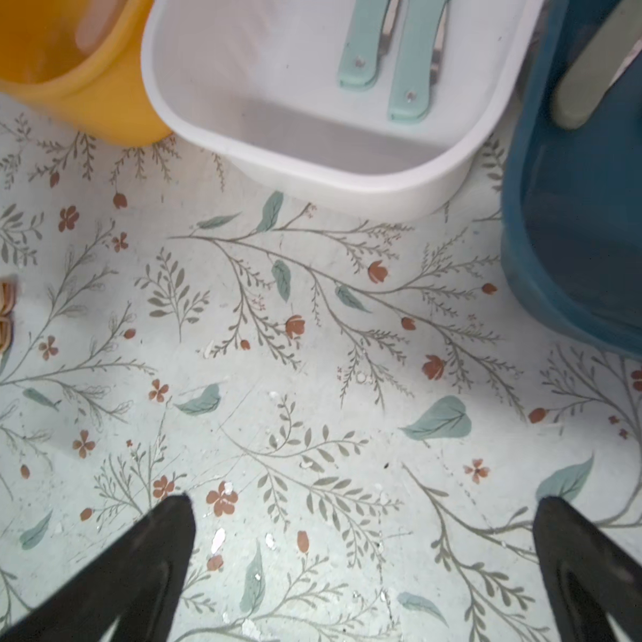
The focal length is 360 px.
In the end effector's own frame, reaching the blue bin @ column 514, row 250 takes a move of 4.9 cm right, 5.2 cm up and 5.4 cm forward.
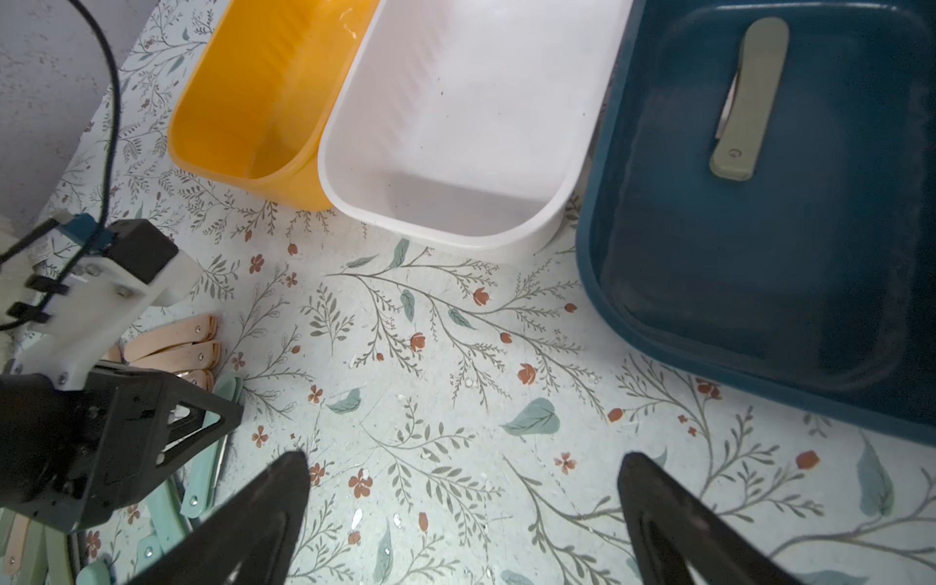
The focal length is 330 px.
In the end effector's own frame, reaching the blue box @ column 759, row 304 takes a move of 15.8 cm right, 0.1 cm up and 9.3 cm forward.
